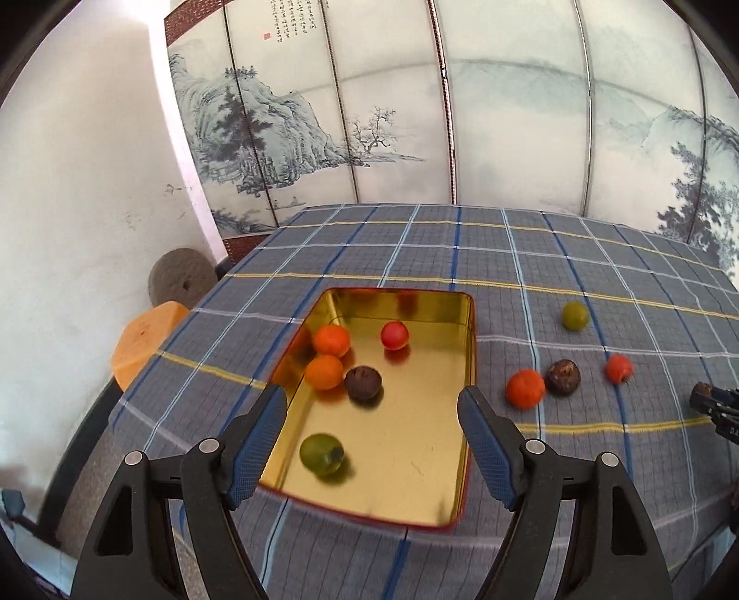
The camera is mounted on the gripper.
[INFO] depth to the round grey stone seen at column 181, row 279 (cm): 138.0
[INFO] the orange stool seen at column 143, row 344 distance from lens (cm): 66.9
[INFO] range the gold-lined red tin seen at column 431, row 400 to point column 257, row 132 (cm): 142.2
